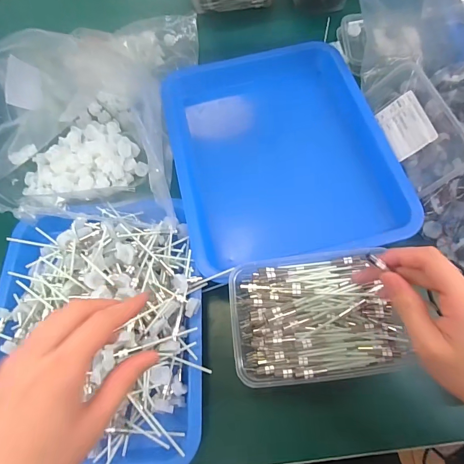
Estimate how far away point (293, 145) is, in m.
0.430
